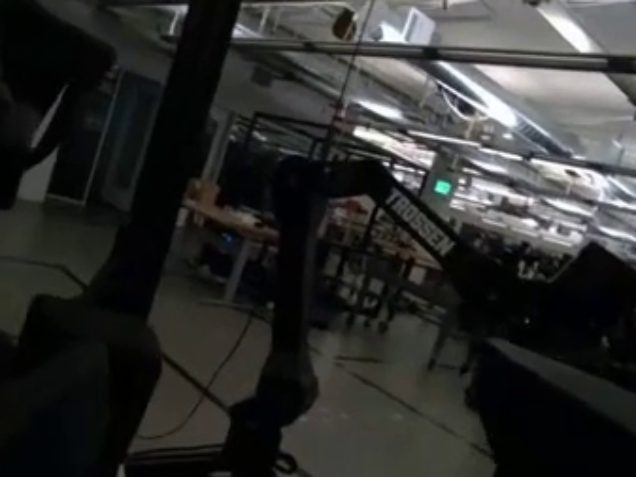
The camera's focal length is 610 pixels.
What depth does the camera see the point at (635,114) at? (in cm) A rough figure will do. 520
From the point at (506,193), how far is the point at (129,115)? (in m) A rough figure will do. 3.23
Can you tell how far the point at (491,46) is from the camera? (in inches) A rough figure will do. 205
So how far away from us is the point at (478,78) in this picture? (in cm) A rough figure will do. 541
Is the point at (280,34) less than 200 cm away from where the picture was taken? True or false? False
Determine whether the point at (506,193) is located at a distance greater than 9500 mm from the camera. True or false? False
